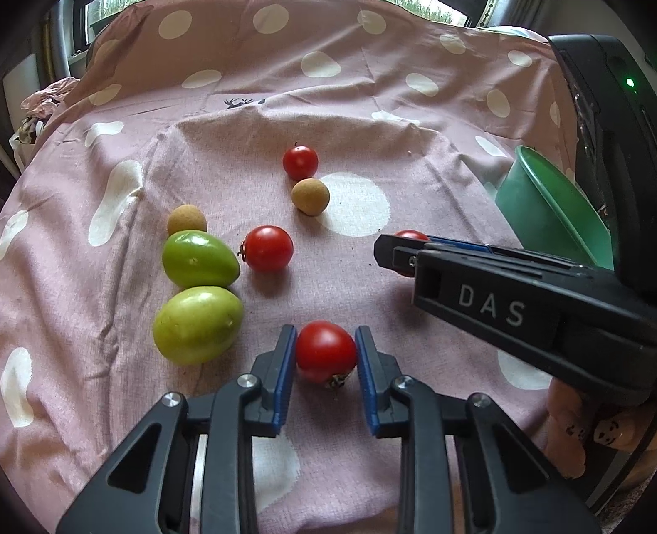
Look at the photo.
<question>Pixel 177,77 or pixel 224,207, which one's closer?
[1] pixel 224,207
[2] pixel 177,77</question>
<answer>[1] pixel 224,207</answer>
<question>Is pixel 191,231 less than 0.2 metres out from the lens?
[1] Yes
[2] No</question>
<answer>[1] Yes</answer>
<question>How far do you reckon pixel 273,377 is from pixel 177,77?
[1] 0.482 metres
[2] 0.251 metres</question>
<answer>[1] 0.482 metres</answer>
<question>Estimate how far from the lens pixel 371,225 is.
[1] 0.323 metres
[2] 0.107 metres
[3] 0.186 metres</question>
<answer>[3] 0.186 metres</answer>
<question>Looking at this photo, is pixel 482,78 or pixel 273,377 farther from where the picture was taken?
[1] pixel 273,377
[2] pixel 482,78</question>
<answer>[2] pixel 482,78</answer>
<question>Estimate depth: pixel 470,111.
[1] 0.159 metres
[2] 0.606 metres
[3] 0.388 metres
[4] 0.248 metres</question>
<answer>[3] 0.388 metres</answer>
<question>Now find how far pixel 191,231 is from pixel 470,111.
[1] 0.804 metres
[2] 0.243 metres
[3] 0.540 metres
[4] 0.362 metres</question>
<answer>[3] 0.540 metres</answer>
